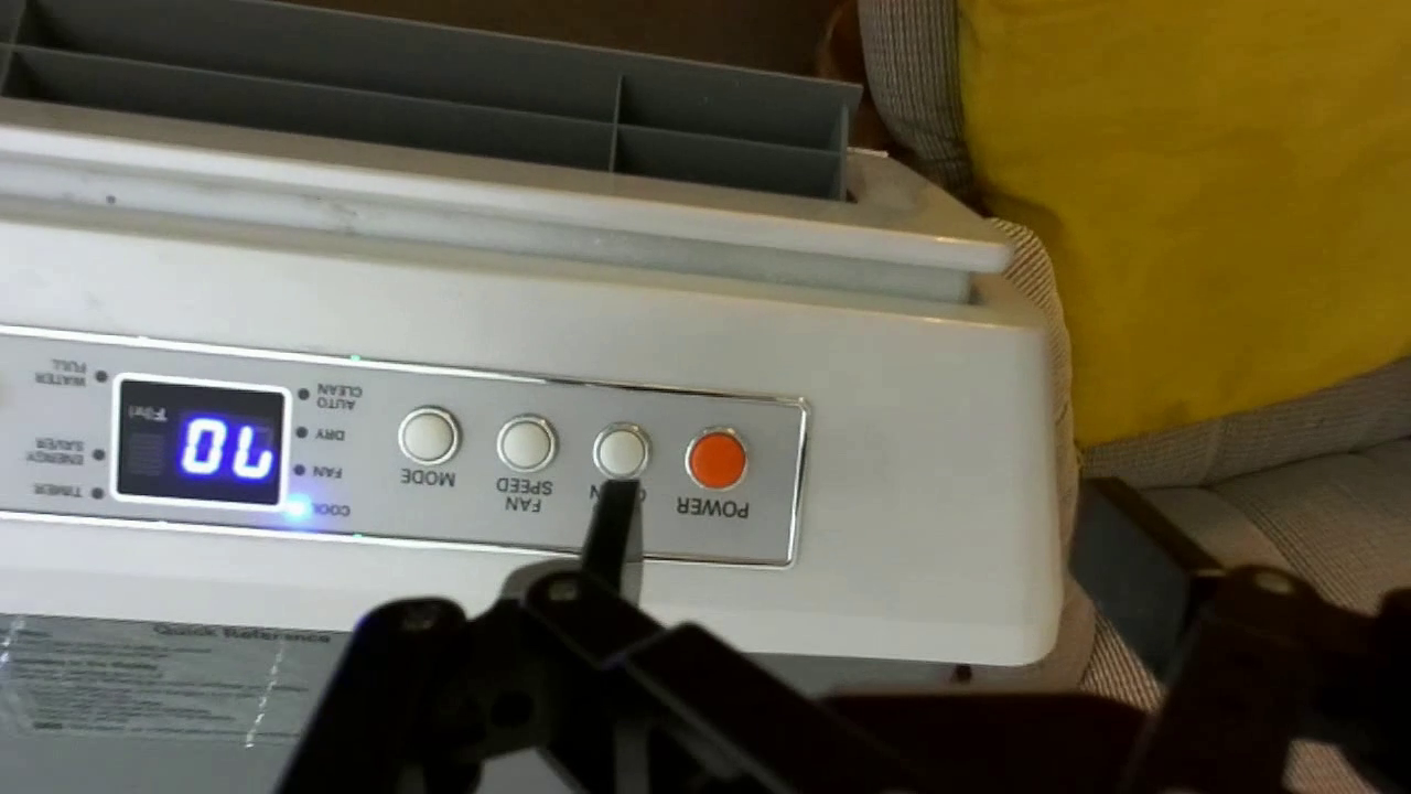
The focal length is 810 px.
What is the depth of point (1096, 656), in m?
0.565
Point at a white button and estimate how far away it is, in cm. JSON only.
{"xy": [623, 451], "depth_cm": 22.4}
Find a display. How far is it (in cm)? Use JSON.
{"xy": [202, 443], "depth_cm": 21.1}
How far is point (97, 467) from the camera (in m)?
0.209
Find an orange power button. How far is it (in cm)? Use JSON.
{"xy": [718, 460], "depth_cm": 22.7}
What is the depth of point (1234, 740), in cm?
7.9
